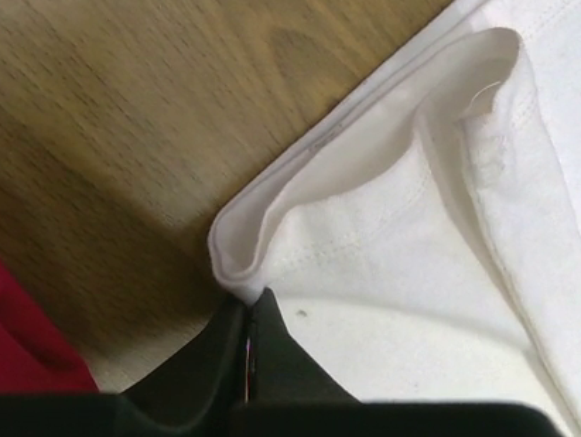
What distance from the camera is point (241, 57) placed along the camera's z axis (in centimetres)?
13.7

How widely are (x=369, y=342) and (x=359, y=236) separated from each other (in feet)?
0.12

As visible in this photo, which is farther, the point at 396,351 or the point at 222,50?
the point at 396,351

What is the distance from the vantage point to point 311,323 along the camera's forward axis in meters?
0.16

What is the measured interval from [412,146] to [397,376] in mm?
74

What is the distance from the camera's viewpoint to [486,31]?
0.16 meters

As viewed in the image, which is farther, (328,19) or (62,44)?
(328,19)

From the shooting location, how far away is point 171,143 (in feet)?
0.44

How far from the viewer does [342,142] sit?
14.9 cm

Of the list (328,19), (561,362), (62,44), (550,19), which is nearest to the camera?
(62,44)

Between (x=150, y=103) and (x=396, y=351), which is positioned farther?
(x=396, y=351)

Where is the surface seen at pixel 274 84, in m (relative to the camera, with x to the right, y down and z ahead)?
(-0.004, -0.034, 0.142)

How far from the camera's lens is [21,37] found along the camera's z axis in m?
0.12

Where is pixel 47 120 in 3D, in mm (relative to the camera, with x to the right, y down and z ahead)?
(-54, -22, 121)

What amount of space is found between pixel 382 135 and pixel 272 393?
9.3cm

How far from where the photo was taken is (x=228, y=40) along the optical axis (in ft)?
0.44

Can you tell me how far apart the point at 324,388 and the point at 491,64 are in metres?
0.12

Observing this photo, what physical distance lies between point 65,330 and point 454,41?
0.13 m

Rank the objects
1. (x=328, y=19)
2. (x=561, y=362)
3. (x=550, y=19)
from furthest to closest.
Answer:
1. (x=561, y=362)
2. (x=550, y=19)
3. (x=328, y=19)

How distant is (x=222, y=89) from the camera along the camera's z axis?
0.14 m

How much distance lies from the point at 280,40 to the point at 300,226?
48 millimetres

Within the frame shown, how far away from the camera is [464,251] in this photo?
0.572 ft

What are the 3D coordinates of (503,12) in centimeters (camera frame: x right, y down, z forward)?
(6.3, -6.1, 16.6)
